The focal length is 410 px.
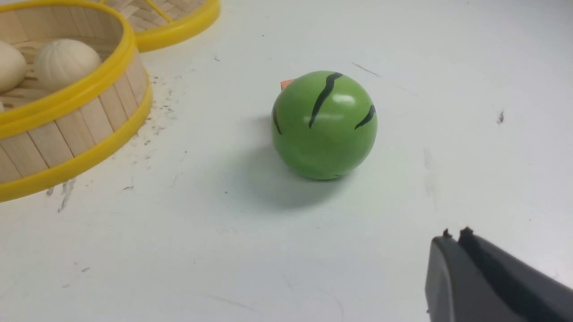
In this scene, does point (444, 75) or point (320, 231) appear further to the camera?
point (444, 75)

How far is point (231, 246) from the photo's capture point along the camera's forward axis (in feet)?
0.863

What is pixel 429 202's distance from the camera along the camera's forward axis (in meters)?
0.283

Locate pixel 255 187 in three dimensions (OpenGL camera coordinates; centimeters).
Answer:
(-2.9, -1.4, -30.1)

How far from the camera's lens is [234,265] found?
0.829ft

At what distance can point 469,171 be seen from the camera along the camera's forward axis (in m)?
0.303

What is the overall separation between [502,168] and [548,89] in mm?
130

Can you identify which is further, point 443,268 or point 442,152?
point 442,152

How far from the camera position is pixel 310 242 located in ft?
0.863

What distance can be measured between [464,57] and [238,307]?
1.130ft

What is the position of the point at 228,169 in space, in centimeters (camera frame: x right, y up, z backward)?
(-5.2, -0.1, -31.7)

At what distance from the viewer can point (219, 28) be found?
1.636 ft

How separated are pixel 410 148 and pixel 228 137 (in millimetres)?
151

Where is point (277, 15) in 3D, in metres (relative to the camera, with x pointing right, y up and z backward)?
(-0.023, 0.194, -0.518)

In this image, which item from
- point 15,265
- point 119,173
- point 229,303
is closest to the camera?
point 229,303

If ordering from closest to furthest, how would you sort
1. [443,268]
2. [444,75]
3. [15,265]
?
1. [443,268]
2. [15,265]
3. [444,75]

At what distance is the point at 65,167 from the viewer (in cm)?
30.9

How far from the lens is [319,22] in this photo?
500mm

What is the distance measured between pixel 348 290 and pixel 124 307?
0.130 m

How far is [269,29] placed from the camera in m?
0.493

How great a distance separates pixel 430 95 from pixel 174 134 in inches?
9.22

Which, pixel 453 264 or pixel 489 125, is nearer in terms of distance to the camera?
pixel 453 264

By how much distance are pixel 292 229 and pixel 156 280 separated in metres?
0.090
